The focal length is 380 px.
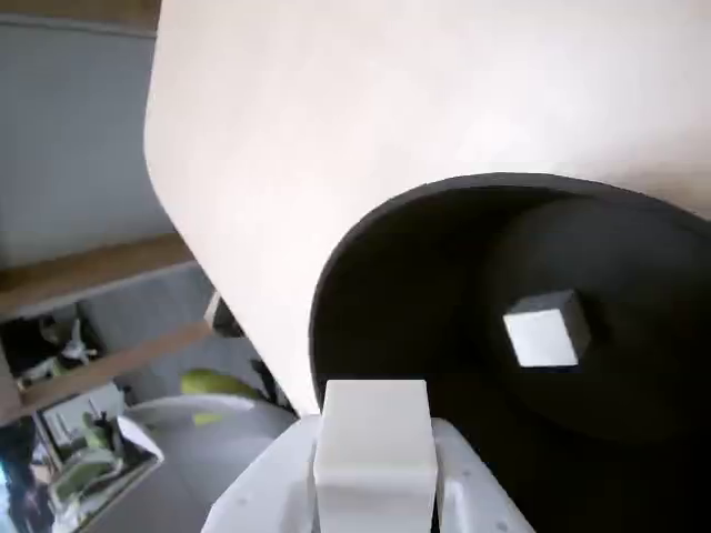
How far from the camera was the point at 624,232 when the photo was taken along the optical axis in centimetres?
15.1

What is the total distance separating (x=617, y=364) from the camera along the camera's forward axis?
6.50 inches

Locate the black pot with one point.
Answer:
[378, 322]

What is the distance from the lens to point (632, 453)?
16.3 cm

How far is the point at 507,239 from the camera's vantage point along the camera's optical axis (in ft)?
0.592

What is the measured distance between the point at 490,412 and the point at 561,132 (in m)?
0.131

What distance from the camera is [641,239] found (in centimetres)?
14.8

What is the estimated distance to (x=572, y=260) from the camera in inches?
6.53

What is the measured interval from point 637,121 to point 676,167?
0.070ft

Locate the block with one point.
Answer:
(374, 445)

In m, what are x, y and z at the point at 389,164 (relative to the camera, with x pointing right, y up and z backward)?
(0.036, 0.069, -0.211)

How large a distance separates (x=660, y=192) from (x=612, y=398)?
0.088 m

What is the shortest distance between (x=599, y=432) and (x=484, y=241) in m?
0.101

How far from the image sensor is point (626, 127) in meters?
0.142

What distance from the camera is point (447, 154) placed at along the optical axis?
0.617 ft

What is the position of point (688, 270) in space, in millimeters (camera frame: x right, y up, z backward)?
(135, 8, -141)
